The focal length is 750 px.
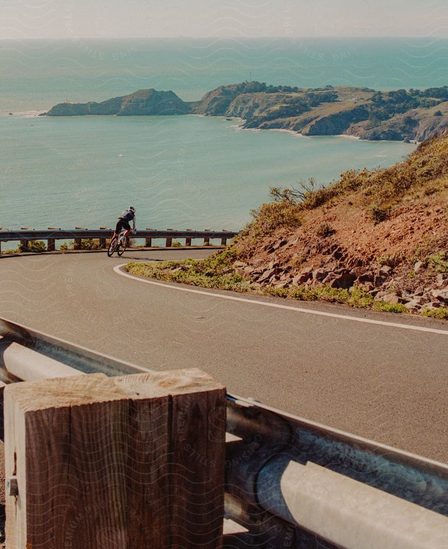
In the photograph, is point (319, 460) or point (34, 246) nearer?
point (319, 460)

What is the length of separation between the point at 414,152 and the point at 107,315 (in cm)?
1334

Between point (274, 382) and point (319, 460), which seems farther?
point (274, 382)

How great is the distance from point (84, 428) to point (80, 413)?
1.7 inches

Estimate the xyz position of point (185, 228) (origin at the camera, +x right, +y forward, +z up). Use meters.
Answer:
(-3.29, 64.64, 3.95)

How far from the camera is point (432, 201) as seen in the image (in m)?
14.4

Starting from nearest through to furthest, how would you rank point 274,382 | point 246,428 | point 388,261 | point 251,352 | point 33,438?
point 33,438
point 246,428
point 274,382
point 251,352
point 388,261

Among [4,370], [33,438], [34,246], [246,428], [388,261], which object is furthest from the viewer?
[34,246]

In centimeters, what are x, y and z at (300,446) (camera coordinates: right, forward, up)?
(22, 228, -50)

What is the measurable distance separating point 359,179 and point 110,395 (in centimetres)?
1766

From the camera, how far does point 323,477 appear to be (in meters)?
2.14

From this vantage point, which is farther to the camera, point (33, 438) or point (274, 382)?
point (274, 382)

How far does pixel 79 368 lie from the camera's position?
11.0 feet

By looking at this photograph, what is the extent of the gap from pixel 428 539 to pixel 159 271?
15.7 meters

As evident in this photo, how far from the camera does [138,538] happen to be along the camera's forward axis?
2.13 metres

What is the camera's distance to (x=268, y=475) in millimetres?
2269

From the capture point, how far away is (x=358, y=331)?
9452mm

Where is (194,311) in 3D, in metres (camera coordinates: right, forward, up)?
(-0.45, 11.32, -0.55)

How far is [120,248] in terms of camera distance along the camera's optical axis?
82.2 ft

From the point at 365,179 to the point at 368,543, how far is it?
57.3 feet

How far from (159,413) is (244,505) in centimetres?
47

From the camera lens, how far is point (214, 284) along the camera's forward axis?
582 inches

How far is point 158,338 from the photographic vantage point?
923 centimetres
